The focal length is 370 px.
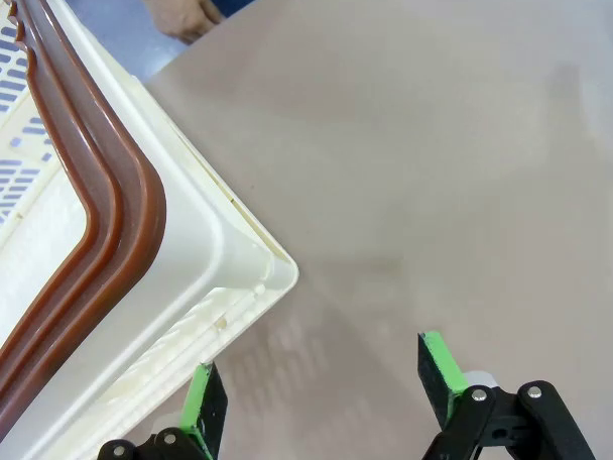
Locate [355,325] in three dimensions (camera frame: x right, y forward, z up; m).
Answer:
(0.033, 0.241, -0.064)

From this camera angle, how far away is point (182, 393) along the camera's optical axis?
0.796 feet

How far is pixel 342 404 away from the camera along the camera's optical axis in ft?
0.761

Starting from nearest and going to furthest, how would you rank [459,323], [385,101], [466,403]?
1. [466,403]
2. [459,323]
3. [385,101]

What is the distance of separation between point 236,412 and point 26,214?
0.273 meters

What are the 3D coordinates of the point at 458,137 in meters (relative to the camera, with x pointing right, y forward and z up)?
(0.116, 0.257, 0.071)

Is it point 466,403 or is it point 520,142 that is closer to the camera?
point 466,403

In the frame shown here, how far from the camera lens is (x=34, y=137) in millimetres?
256

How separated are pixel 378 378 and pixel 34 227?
1.078 feet

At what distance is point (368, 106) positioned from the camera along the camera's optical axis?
26.8 centimetres

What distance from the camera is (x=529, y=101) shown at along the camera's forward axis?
0.258 meters

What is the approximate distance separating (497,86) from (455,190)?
106mm

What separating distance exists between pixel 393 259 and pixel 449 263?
4.0 cm

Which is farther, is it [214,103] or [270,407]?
[214,103]

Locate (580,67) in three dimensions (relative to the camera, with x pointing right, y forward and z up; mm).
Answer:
(268, 259, 160)

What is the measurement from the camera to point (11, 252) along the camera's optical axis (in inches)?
11.04

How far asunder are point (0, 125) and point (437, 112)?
14.06 inches

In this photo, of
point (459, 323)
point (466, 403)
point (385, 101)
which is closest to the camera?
point (466, 403)

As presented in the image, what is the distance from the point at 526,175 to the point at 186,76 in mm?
293

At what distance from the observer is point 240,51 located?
28.8 centimetres

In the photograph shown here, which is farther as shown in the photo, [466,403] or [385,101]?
[385,101]

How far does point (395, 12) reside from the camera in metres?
0.283

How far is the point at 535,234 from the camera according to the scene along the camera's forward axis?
24.0 cm
